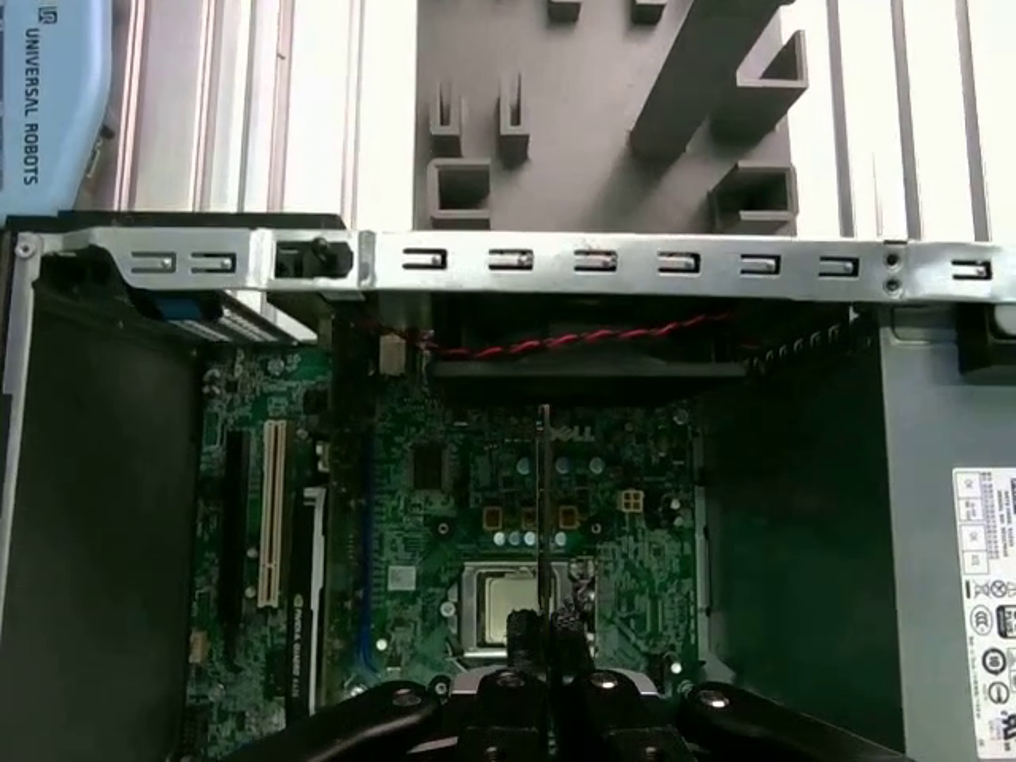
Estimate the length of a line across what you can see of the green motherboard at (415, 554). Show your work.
Actual size: about 24.3 cm
Edges: (196, 554), (694, 554)
Apparent size = 694 - 196 = 498 px
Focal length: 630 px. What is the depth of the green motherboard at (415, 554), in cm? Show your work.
Depth = focal length * actual size / apparent size = 630 * 24.3 / 498 = 30.7 cm
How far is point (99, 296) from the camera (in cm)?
20.1
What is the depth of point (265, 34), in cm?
34.8
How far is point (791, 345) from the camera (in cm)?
23.2
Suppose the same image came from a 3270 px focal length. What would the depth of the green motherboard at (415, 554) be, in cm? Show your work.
Depth = focal length * actual size / apparent size = 3270 * 24.3 / 498 = 159.6 cm
